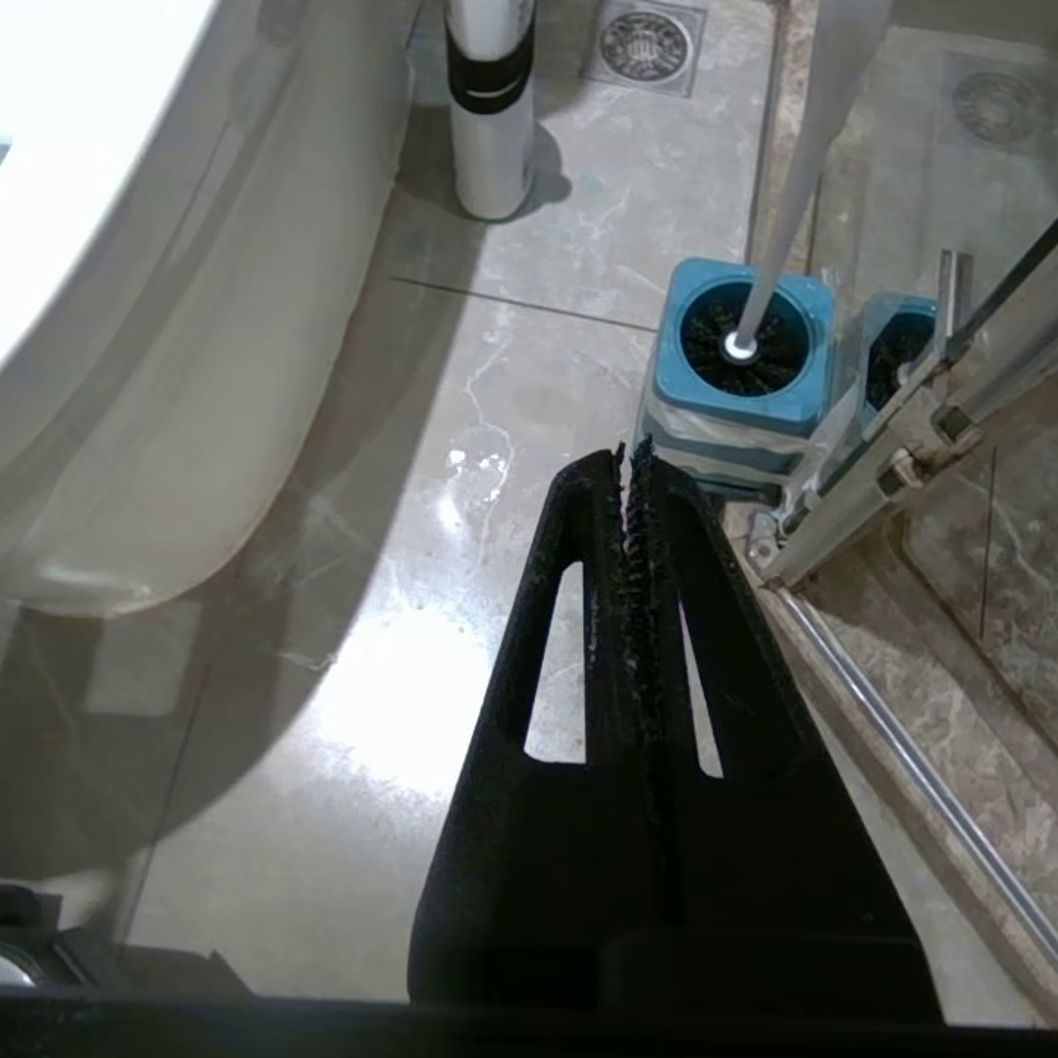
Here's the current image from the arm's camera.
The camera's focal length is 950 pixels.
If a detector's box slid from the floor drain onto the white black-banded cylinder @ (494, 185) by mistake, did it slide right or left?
left

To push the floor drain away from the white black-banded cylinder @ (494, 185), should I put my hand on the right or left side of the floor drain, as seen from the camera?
left

